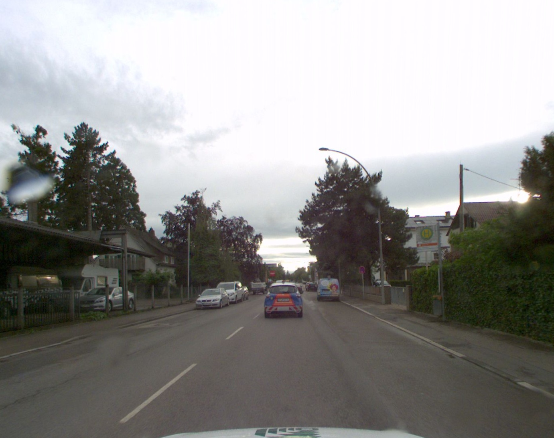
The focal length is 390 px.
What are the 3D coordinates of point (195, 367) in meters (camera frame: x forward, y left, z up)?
(6.73, 1.48, -2.65)

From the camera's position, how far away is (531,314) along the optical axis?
343 inches

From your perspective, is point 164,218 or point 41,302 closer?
point 41,302

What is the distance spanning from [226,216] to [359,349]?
180ft

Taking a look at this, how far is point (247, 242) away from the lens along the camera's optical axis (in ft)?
222

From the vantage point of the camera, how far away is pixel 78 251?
2847 centimetres

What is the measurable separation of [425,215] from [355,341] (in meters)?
64.4

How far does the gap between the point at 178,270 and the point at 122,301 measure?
99.6 ft

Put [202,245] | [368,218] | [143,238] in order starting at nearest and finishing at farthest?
[368,218] → [202,245] → [143,238]

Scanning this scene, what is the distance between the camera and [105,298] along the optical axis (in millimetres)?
21241

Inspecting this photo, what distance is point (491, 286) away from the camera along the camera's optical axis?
33.7 feet

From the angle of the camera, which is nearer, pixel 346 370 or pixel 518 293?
pixel 346 370

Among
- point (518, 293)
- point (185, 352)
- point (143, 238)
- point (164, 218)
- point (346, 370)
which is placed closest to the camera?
point (346, 370)

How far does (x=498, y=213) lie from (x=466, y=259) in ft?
9.02

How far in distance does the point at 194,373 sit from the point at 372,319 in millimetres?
10487

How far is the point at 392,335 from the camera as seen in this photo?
1065cm

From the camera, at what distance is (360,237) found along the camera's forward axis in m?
36.5

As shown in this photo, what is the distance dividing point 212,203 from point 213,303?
39.1m

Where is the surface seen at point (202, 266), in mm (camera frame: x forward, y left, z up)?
(42063, 8074, -5126)

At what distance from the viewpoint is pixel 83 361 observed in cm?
817

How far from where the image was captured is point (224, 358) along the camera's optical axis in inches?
296

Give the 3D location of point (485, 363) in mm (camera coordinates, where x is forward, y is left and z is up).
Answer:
(6601, -3715, -2534)

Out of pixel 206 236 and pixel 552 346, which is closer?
pixel 552 346
